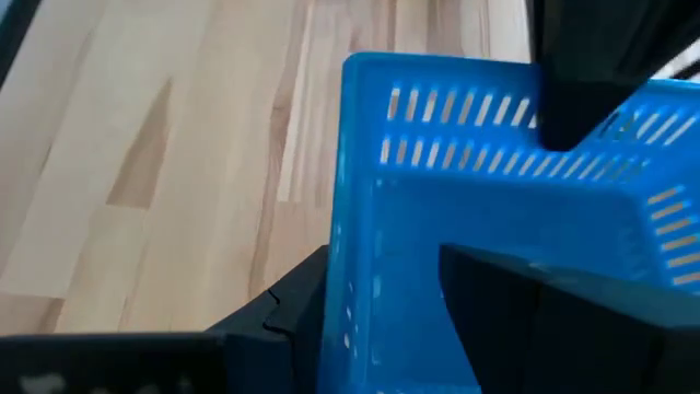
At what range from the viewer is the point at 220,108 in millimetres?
297

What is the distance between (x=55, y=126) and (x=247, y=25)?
0.581ft

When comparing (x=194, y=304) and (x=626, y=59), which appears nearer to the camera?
(x=626, y=59)

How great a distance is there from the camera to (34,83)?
11.01 inches

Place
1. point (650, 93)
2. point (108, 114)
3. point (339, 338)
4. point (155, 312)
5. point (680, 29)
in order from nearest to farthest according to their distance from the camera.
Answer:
point (339, 338) < point (680, 29) < point (650, 93) < point (155, 312) < point (108, 114)

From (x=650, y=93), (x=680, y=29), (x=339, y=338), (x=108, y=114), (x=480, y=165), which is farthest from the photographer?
(x=108, y=114)

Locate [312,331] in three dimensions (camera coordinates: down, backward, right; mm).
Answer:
(26, -70, -9)

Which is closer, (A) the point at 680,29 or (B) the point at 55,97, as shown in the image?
(A) the point at 680,29

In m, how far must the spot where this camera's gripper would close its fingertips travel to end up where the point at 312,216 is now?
0.18

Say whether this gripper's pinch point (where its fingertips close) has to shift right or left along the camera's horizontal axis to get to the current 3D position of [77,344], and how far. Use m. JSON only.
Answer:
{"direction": "left", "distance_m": 0.038}

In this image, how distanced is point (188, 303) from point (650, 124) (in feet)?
0.93

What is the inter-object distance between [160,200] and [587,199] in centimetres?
28.2

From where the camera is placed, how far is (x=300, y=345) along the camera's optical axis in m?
0.06

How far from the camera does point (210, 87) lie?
0.991 ft

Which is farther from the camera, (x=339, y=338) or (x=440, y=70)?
(x=440, y=70)

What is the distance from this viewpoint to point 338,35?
13.29 inches

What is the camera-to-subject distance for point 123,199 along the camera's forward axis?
0.865 feet

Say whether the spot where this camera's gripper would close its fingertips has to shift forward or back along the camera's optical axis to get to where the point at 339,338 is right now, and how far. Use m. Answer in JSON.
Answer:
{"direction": "back", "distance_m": 0.026}

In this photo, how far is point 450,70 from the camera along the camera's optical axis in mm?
126

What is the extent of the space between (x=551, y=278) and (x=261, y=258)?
0.23m

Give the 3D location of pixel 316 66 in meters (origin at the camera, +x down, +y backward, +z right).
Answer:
(-0.121, -0.324, -0.038)

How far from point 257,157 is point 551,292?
0.859 feet

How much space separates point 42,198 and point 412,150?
273 millimetres

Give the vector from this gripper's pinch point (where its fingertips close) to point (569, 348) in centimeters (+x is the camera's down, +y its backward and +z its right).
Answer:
(0.4, 5.6, 2.1)

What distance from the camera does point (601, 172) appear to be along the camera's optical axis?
6.89 inches

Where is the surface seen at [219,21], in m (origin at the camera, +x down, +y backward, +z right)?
(-0.162, -0.322, -0.127)

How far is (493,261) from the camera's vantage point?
0.272 feet
